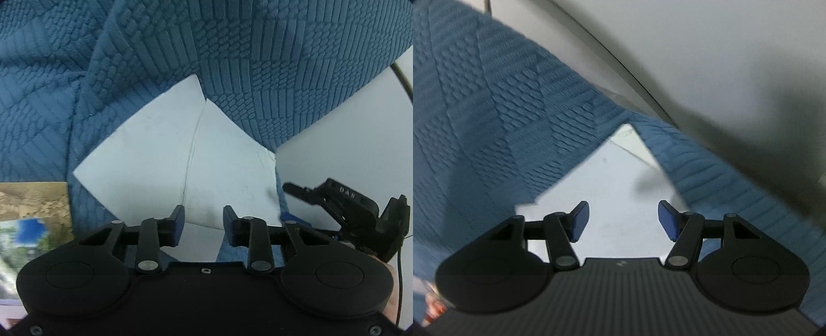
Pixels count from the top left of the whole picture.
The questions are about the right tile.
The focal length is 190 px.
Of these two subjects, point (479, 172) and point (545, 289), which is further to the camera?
point (479, 172)

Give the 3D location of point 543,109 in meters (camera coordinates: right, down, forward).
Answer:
(-0.095, -0.062, 0.213)

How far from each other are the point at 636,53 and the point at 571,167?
19.3 centimetres

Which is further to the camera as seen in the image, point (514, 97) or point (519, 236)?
point (514, 97)

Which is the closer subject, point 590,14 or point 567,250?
point 567,250

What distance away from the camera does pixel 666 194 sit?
188 mm

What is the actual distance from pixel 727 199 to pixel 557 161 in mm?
223

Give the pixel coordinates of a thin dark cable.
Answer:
(619, 62)

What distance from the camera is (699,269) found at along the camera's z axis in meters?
0.05

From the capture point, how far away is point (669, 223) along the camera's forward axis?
10.7cm

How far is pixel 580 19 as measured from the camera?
0.21 metres

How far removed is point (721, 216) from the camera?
0.492 feet

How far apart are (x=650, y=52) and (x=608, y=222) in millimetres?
222

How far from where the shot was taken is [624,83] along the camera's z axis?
346 millimetres

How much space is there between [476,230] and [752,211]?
371mm

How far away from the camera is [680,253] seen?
0.200 ft

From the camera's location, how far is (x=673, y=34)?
161 mm

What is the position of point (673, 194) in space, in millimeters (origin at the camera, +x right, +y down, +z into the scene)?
(51, 33, 183)
